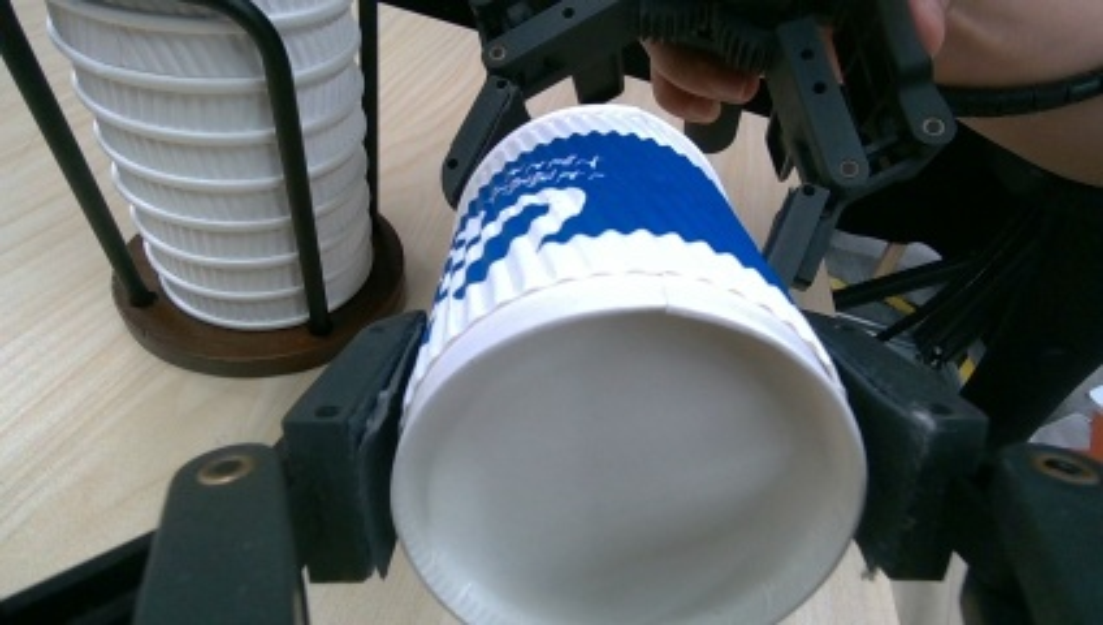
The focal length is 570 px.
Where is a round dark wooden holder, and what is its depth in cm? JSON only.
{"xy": [204, 347], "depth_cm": 19.3}
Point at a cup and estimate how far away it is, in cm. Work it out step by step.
Position in the image: (630, 475)
Endpoints: (417, 363), (831, 363)
Apparent size = 831 - 417 = 414 px
Physical size ≈ 5.0 cm
Depth = focal length * physical size / apparent size = 570 * 5.0 / 414 = 6.9 cm
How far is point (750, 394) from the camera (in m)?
0.066
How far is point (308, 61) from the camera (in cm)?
15.1
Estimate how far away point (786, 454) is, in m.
0.070
